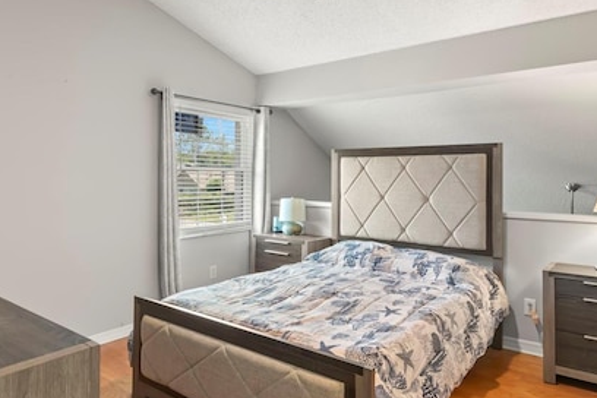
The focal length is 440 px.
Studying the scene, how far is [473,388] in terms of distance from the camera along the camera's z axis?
2907 mm

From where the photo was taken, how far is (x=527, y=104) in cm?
370

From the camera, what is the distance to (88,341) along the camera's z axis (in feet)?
3.22

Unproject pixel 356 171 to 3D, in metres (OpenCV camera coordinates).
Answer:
(0.57, -0.27, 4.25)

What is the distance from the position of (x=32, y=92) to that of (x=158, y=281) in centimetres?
184

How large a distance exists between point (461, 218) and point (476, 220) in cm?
12

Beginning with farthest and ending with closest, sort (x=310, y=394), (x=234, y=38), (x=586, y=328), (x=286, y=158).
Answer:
(x=286, y=158), (x=234, y=38), (x=586, y=328), (x=310, y=394)

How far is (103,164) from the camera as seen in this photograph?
3676 mm

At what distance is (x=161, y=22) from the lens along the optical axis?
4.00 m

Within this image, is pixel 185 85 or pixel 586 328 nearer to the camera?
pixel 586 328

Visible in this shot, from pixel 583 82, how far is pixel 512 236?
4.30ft

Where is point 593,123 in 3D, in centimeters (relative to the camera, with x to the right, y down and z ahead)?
(251, -64, 358)

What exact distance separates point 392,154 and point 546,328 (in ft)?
6.06

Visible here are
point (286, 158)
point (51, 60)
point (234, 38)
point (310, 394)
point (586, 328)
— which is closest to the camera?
point (310, 394)

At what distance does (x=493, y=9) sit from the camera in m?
2.98

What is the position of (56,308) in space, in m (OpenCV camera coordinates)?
(-1.80, 0.80, 3.47)

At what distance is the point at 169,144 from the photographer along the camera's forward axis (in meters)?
3.97

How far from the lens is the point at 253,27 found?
391 centimetres

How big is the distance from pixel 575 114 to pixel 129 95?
3.78 metres

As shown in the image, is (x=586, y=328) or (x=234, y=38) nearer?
(x=586, y=328)

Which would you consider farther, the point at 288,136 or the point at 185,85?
the point at 288,136

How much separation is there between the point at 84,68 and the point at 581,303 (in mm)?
3964

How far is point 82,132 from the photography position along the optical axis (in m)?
3.54
